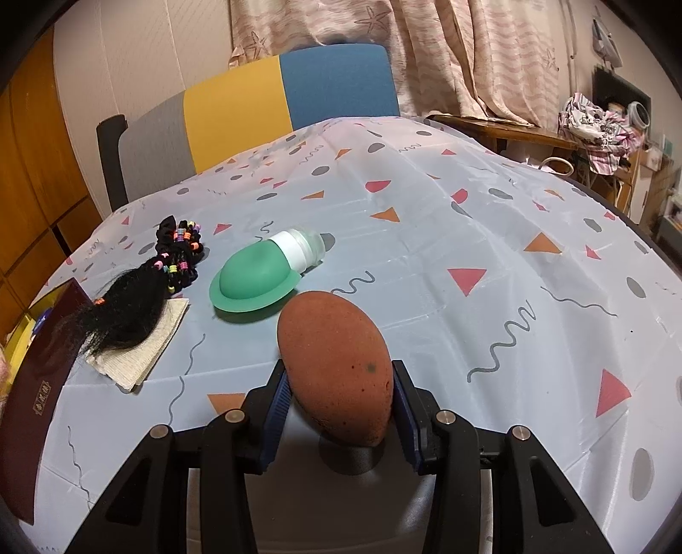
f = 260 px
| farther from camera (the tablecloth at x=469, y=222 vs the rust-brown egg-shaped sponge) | tablecloth |
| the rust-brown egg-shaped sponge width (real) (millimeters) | 42 |
